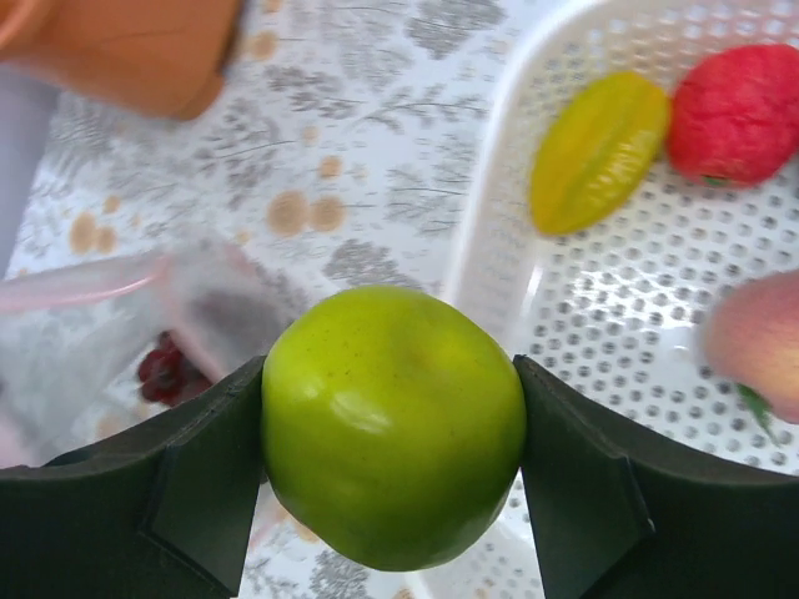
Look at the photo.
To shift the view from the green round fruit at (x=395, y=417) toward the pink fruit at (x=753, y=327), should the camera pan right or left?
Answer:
Right
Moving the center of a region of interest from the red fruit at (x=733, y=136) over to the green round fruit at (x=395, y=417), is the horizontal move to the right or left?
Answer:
Left
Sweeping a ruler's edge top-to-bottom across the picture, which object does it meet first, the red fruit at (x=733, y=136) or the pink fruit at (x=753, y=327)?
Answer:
The red fruit
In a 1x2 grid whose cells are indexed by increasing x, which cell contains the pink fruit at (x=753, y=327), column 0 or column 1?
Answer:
Column 1
